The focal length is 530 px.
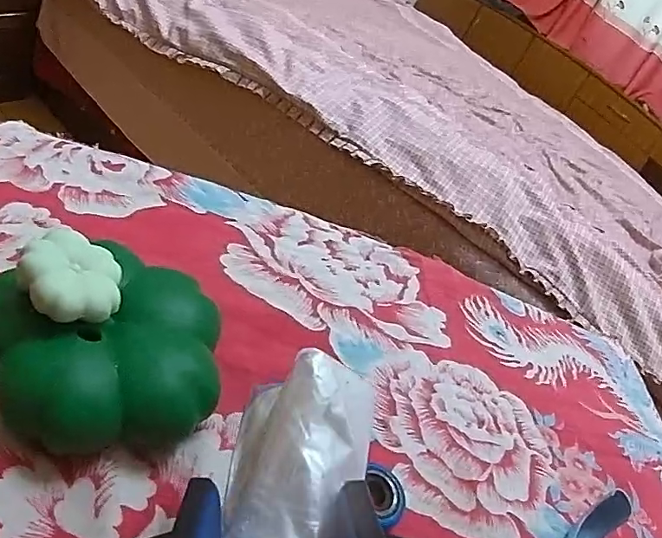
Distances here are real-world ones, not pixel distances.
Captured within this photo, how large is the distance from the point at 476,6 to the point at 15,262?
3.313 metres

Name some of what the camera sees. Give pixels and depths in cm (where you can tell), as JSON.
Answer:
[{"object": "crumpled clear plastic bag", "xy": [291, 513]}, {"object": "green flower-shaped plastic toy", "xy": [100, 366], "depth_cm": 15.4}]

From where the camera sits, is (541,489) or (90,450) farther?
(541,489)

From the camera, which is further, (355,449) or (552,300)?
(552,300)

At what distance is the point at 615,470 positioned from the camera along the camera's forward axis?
28.4 cm

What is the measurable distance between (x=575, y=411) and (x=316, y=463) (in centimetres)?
25.6

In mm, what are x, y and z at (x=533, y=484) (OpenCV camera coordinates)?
(105, 105, 241)

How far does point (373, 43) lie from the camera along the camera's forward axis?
52.89 inches

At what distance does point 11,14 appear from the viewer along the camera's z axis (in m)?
1.145

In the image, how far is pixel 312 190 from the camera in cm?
83.2

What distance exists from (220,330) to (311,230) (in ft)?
0.421

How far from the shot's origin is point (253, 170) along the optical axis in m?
0.894

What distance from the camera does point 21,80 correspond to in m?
1.303

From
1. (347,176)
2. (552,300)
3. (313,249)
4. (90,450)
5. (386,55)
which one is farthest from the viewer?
(386,55)

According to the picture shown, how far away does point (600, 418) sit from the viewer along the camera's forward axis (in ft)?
1.050

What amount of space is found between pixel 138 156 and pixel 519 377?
98.1cm

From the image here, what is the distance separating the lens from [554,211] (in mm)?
760

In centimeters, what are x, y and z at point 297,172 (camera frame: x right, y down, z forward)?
(-5.1, -15.4, 84.3)
